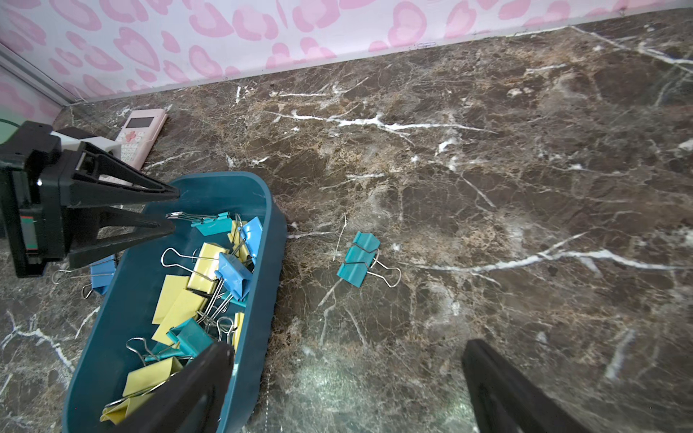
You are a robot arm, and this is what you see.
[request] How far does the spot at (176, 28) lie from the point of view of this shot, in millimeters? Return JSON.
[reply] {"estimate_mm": 420}
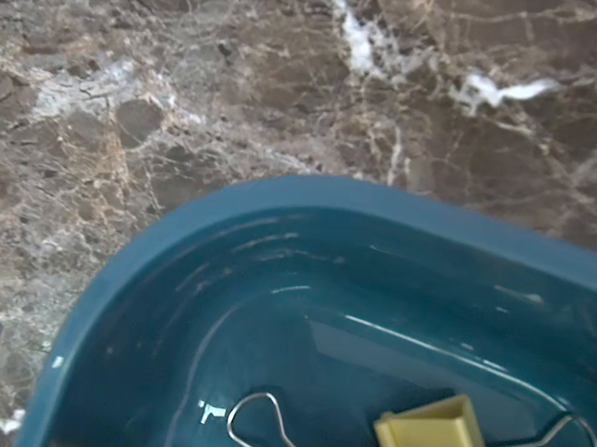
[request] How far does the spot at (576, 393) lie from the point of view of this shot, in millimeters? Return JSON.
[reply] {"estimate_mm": 128}
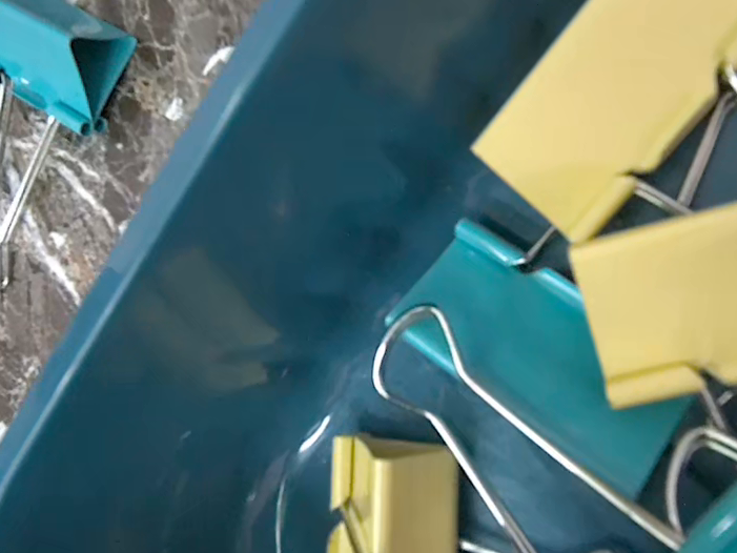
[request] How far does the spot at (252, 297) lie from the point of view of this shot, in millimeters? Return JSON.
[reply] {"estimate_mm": 116}
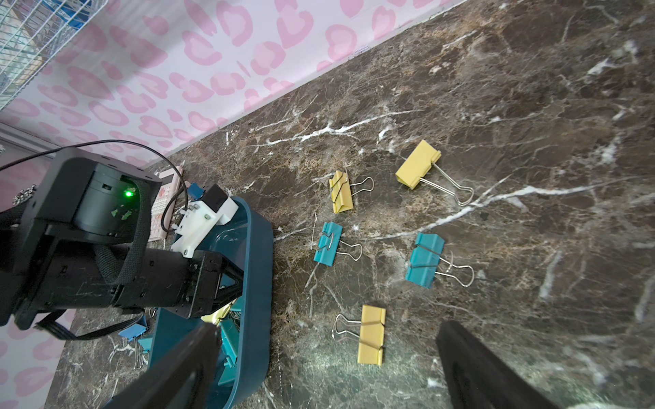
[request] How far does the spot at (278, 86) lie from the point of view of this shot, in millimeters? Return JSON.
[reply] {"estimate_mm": 493}
